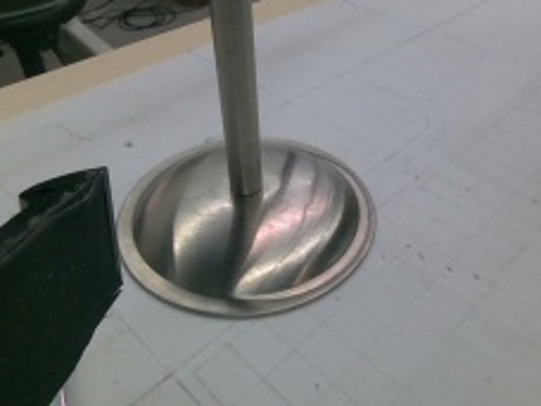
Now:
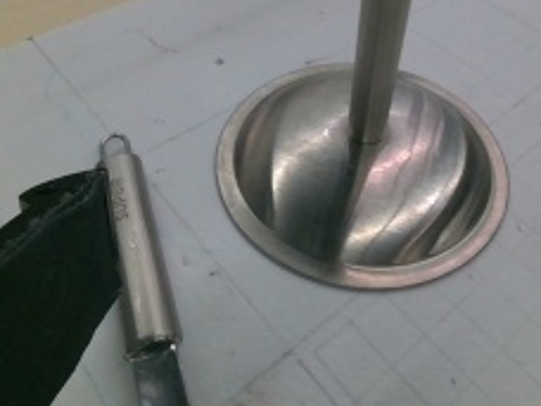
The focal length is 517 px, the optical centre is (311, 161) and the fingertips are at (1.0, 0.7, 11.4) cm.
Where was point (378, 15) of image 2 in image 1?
[230, 83]
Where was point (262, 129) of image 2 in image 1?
[163, 195]
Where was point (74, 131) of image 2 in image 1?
out of view
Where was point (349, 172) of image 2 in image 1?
[234, 222]
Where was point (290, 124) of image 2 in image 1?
[190, 190]
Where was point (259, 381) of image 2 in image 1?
[140, 402]
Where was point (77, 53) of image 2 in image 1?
[0, 147]
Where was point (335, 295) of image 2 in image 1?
[216, 324]
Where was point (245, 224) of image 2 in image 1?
[138, 272]
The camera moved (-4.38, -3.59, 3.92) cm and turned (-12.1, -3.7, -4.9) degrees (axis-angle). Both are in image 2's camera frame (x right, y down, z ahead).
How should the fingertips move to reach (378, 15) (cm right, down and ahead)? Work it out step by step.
In image 1: (230, 83)
Lens distortion: small
Without the rotation = (230, 83) rotated by (12.1, 3.7, 4.9) degrees = (272, -39)
Shift in x = 272 - 378 = -106 px
Pixels from centre = 272 - 311 = -39 px
Depth = (focal length * move right - pixels from centre * move ahead) / shift = (517 * (-4.38) - (-39) * 3.92) / (-106) = (-2264.46 - (-152.88)) / (-106) = -2111.58 / (-106) = 19.9 cm
Right of the camera = (x - centre x) * depth / focal length = (378 - 311) * 19.9 / 517 = 2.6 cm
Down from the camera = (y - centre y) * depth / focal length = (15 - 161) * 19.9 / 517 = -5.6 cm
Offset = (right, down, depth) - fingertips = (2.6, -5.6, 19.9) - (1.0, 0.7, 11.4) = (1.6, -6.3, 8.5) cm
Between the fingers? no
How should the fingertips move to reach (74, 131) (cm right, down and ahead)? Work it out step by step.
In image 1: out of view, so can't triangulate
Estimated depth ~ 27.4 cm
Right of the camera = (x - centre x) * depth / focal length = (74 - 311) * 27.4 / 517 = -12.6 cm
Down from the camera = (y - centre y) * depth / focal length = (131 - 161) * 27.4 / 517 = -1.6 cm
Offset = (right, down, depth) - fingertips = (-12.6, -1.6, 27.4) - (1.0, 0.7, 11.4) = (-13.6, -2.3, 16.0) cm
Between the fingers? no
